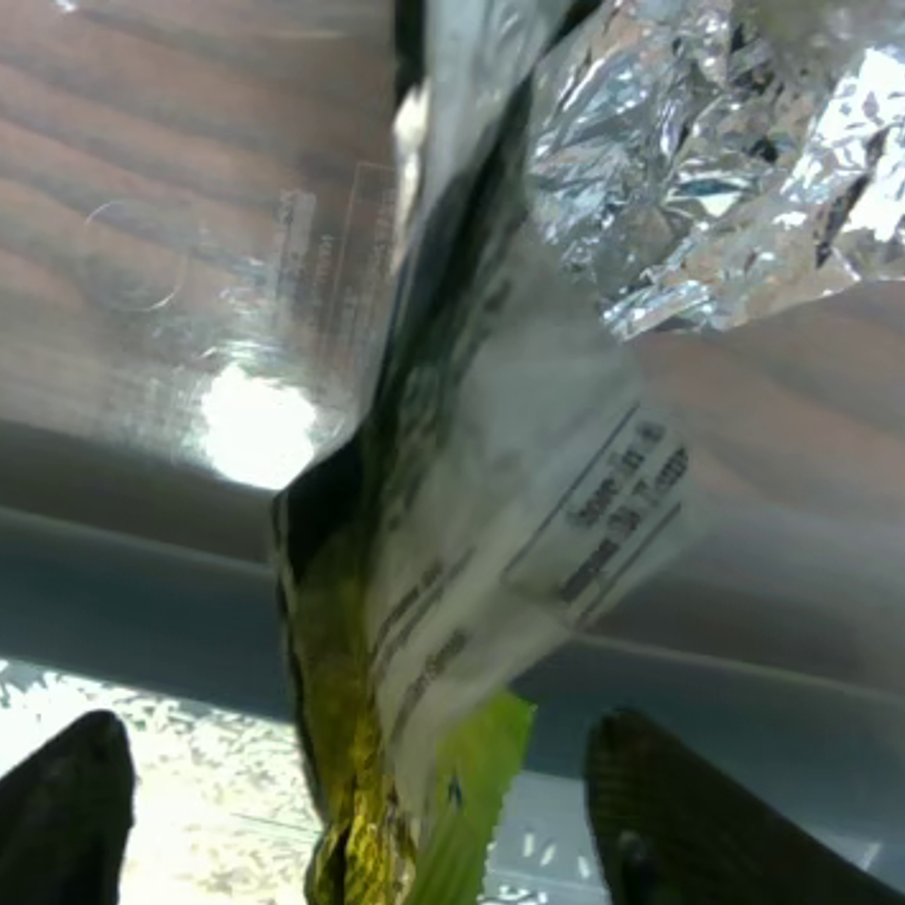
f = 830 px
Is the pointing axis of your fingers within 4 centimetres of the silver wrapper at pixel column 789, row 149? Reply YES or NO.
NO.

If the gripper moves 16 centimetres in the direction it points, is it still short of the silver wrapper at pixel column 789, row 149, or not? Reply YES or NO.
NO.

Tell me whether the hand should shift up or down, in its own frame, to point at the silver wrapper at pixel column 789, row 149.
Up.

